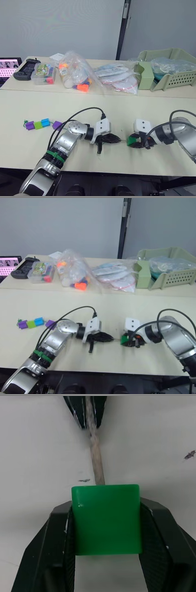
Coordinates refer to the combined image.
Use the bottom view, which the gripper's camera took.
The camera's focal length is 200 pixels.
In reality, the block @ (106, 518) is 2.6 cm wide.
